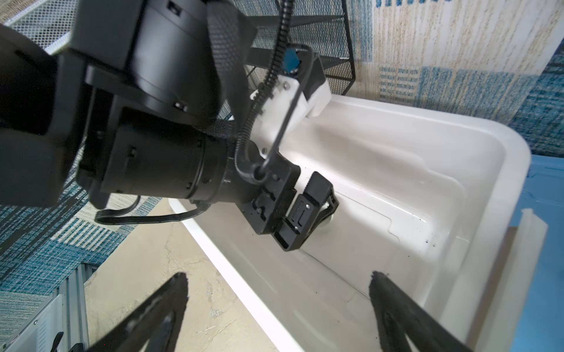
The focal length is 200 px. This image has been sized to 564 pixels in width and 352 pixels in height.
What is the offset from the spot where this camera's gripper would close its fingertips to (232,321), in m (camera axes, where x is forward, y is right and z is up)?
(0.236, -0.077, -0.181)

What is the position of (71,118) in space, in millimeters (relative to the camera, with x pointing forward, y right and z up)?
(87, -91, 23)

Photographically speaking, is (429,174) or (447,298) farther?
(429,174)

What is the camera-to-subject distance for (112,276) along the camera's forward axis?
19.30 inches

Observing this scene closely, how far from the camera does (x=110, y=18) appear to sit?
0.266 ft

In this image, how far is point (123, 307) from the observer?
0.430m

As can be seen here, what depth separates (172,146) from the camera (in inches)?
4.85

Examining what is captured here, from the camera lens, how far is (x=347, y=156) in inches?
12.02

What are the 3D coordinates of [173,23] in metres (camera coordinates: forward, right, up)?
(0.085, -0.045, 0.061)

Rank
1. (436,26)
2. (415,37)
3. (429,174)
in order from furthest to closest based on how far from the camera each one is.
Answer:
(415,37)
(436,26)
(429,174)

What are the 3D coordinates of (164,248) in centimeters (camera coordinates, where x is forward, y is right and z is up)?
(47.2, -27.2, -16.8)

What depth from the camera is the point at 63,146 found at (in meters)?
0.088

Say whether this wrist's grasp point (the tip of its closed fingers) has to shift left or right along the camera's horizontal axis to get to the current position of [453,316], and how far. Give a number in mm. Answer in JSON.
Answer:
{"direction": "right", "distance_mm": 105}

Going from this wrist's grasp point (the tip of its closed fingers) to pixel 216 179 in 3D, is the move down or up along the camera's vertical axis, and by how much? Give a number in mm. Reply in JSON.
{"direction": "up", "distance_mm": 47}

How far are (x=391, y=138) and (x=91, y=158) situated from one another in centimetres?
26.1

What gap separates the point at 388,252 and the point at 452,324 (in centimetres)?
18.7

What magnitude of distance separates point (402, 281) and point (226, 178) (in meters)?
0.274

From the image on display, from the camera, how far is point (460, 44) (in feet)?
0.896

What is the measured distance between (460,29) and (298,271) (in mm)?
395

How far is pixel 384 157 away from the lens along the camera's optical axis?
252 millimetres

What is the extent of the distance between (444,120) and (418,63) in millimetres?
205

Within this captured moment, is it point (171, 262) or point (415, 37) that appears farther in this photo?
point (171, 262)

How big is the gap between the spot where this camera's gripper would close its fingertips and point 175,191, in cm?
8.7

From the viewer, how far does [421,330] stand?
0.206 ft

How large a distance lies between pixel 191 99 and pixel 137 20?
0.035 m

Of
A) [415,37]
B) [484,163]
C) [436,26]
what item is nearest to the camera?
[484,163]

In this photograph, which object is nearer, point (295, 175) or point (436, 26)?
point (295, 175)
